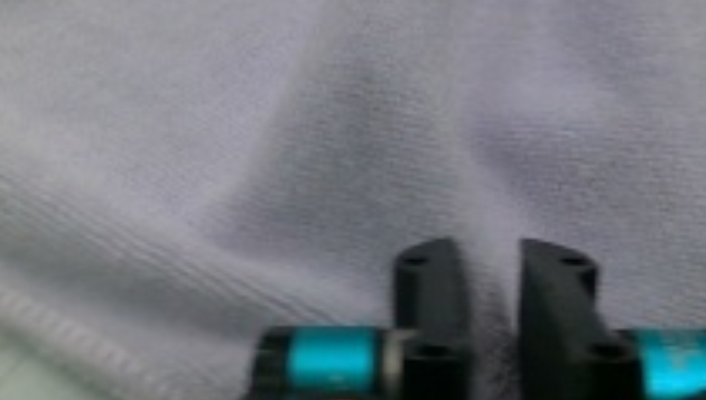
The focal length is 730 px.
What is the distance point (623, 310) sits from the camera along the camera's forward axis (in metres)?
0.10

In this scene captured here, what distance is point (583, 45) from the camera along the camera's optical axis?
5.11 inches

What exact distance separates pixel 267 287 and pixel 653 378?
0.167ft

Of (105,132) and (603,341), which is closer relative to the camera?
(603,341)

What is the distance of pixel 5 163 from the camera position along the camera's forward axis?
11.1 cm

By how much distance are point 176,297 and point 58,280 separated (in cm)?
1.7

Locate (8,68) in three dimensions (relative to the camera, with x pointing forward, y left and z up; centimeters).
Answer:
(13.5, 6.0, 2.2)

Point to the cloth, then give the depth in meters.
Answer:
(378, 68), 0.117 meters

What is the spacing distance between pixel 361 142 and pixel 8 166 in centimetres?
5.1

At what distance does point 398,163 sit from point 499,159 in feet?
0.06

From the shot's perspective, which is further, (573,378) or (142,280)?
(142,280)

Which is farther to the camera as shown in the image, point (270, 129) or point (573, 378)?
point (270, 129)

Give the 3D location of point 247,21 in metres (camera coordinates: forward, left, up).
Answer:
(0.142, 0.019, 0.033)

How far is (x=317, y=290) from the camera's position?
0.329 ft

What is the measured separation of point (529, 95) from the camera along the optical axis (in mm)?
124

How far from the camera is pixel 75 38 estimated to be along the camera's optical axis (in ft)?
0.46

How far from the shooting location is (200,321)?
0.325 ft

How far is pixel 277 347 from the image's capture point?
0.264ft
